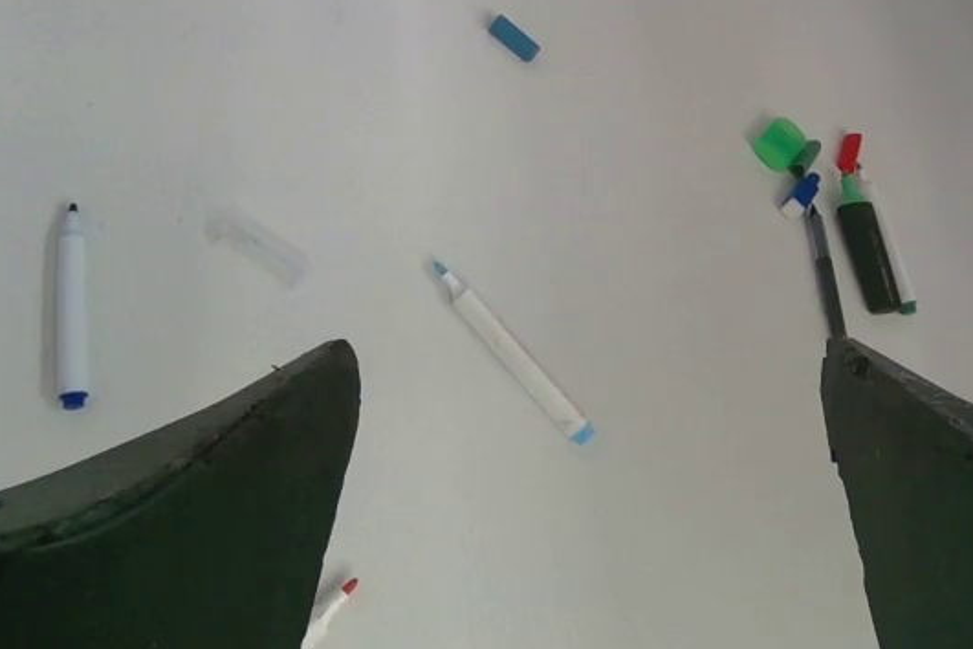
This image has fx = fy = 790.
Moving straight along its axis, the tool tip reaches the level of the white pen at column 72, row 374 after 8 cm.
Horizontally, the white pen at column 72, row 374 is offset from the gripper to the left.
